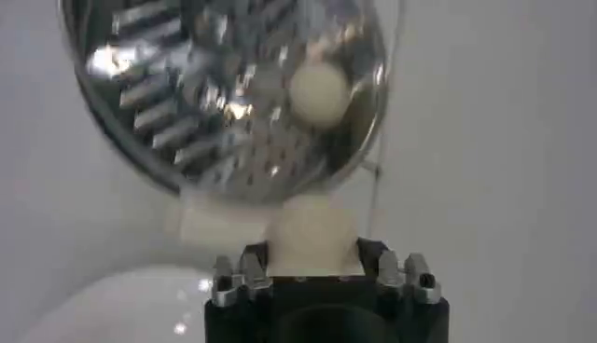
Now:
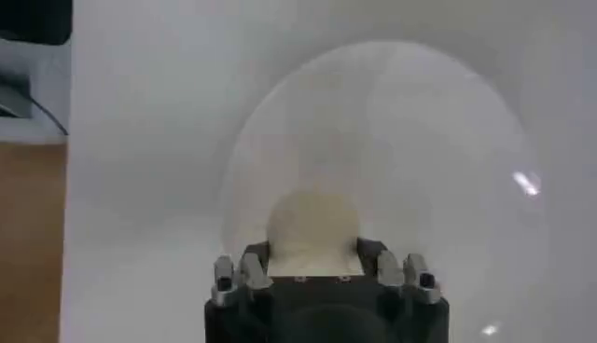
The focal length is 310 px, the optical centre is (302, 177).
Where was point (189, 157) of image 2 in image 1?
out of view
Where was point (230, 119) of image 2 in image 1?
[22, 312]
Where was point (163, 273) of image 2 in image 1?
out of view
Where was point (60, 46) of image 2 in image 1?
out of view
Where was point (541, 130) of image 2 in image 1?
hidden
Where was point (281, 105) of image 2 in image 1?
[70, 309]
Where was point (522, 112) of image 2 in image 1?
hidden
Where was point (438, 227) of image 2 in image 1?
out of view
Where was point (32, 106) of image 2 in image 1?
out of view
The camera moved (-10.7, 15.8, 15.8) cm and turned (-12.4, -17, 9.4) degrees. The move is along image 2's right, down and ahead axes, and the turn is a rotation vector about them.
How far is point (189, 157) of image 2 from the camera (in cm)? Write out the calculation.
Same point in image 1: out of view, so can't triangulate
Estimated depth ≈ 27.9 cm
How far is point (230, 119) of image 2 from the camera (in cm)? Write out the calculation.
Same point in image 1: (22, 312)
Lens distortion: small
Without the rotation = (22, 312) rotated by (12.4, 17, -9.4) degrees = (183, 249)
Disparity in y = 249 - 119 = 130 px
Pixels from centre = 249 - 177 = 72 px
Depth = (focal length * move down - pixels from centre * move ahead) / disparity = (310 * 15.8 - 72 * 15.8) / 130 = (4898 - 1137.6) / 130 = 3760.4 / 130 = 28.9 cm
